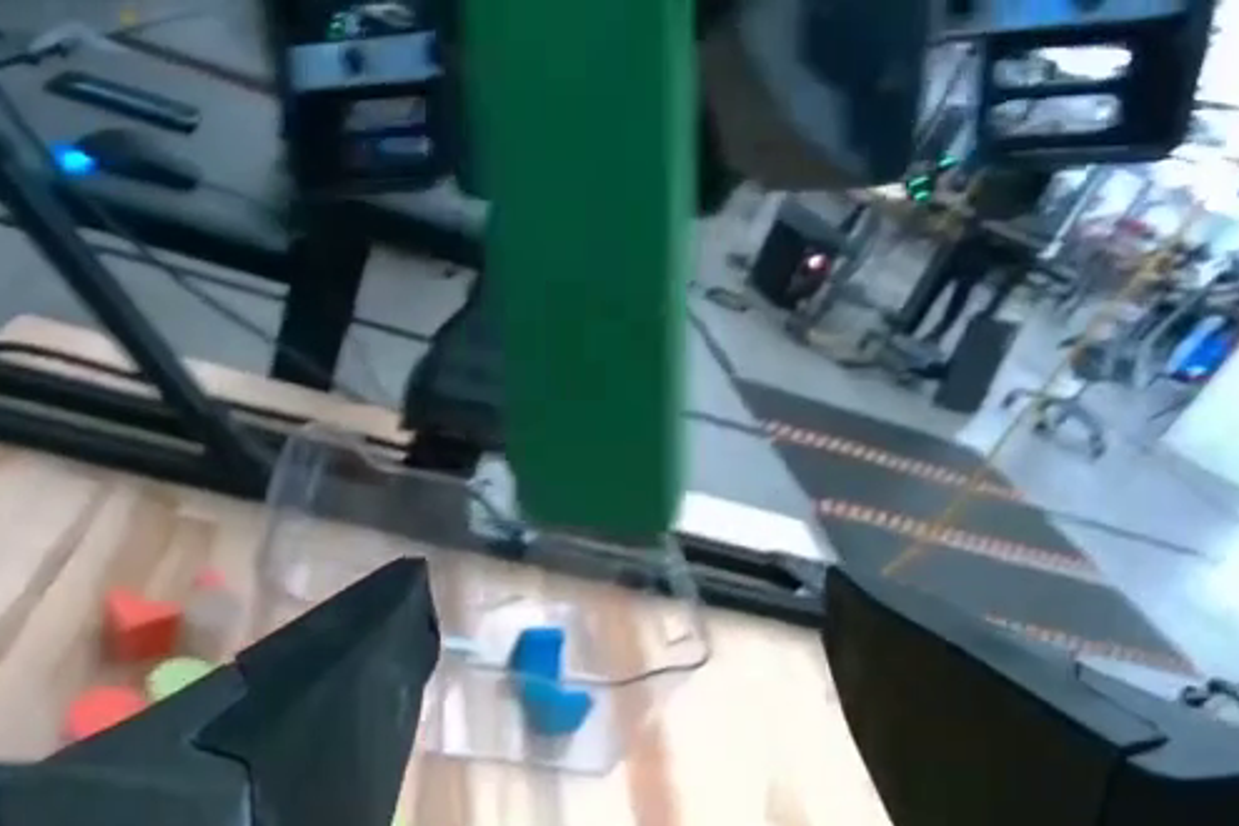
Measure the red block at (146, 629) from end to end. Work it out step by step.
Real size: about 3.6 cm
Endpoints: (107, 621), (175, 635)
Size in pixels = sqrt((175 - 107)^2 + (635 - 621)^2) = 69 px
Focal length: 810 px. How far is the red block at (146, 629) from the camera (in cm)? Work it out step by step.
Distance = focal length * real size / size in pixels = 810 * 3.6 / 69 = 42.3 cm
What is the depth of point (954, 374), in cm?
477.5
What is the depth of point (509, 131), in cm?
9.0
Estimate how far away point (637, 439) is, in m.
0.103
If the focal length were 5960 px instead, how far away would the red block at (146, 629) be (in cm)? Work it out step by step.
Distance = focal length * real size / size in pixels = 5960 * 3.6 / 69 = 311.0 cm
